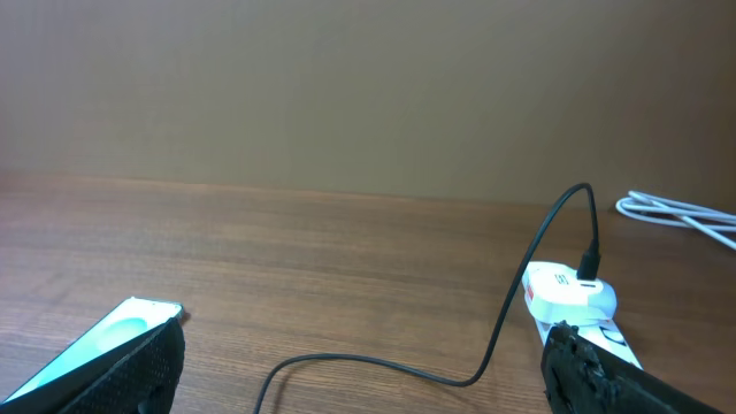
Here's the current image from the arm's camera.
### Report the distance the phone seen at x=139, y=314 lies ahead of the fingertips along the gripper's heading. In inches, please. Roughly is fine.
approximately 8 in

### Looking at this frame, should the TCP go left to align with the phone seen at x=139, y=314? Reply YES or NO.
YES

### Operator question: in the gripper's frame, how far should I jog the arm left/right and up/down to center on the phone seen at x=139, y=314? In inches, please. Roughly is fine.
left 9 in / down 7 in

